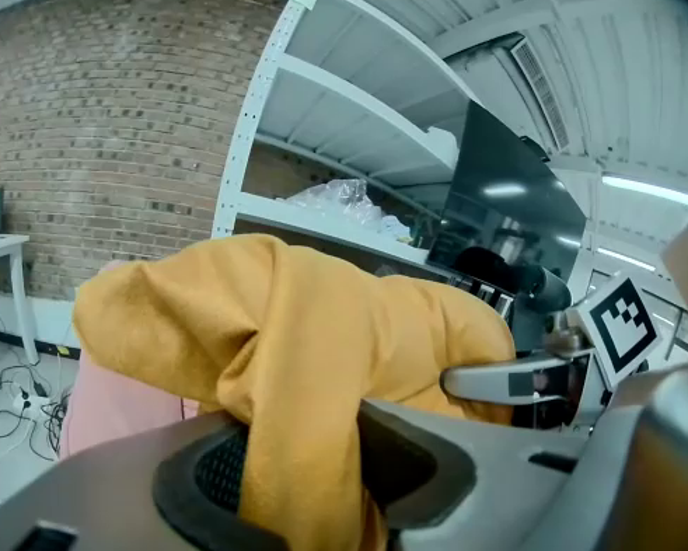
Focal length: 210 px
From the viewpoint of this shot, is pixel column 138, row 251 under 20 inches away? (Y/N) N
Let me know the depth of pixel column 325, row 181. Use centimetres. Estimated at 123.7 centimetres.
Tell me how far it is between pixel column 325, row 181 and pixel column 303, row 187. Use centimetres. About 14.7 centimetres, straight-line.
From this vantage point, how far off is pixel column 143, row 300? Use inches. 2.9 inches.
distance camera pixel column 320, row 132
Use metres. It's 0.858 metres away.
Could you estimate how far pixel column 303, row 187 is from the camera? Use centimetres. About 118.0 centimetres from the camera.
